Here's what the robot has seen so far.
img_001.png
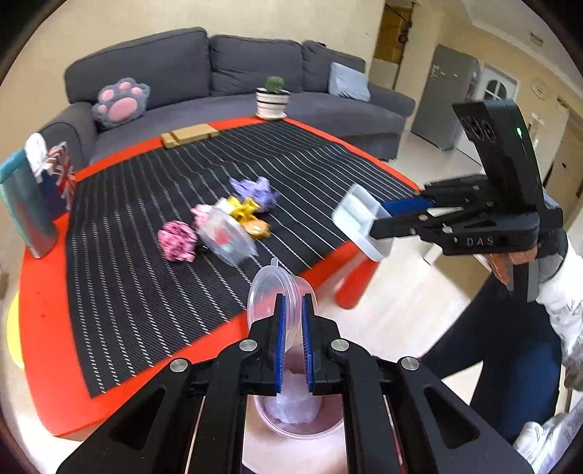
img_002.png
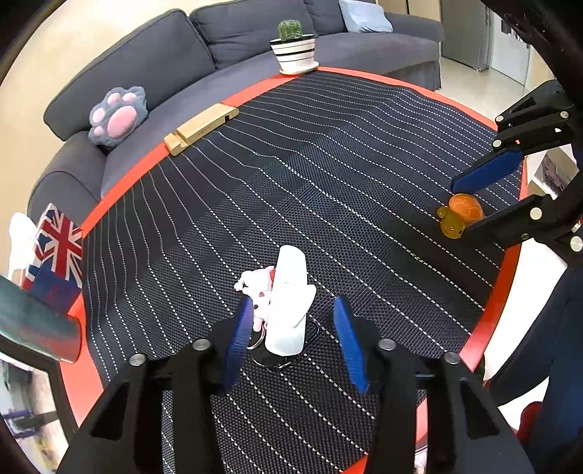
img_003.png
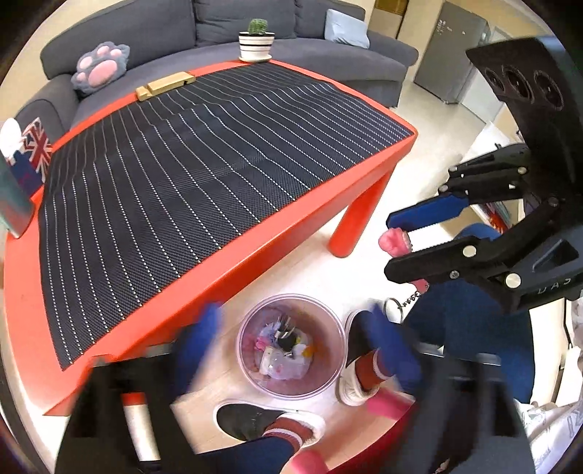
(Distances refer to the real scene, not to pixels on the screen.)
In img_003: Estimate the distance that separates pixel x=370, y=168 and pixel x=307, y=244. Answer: 50.0 centimeters
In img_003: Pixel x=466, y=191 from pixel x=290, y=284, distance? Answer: 58.5 centimeters
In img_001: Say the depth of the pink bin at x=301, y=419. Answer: 44.6 centimeters
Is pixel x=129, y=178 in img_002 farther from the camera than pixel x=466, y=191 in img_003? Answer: yes
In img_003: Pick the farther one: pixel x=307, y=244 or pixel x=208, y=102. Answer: pixel x=307, y=244
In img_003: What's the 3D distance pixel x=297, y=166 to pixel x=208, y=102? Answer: 22.0 centimeters
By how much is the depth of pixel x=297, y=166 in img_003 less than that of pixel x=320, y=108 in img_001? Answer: 71.0 centimeters
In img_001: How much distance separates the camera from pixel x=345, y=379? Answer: 6.5 centimeters
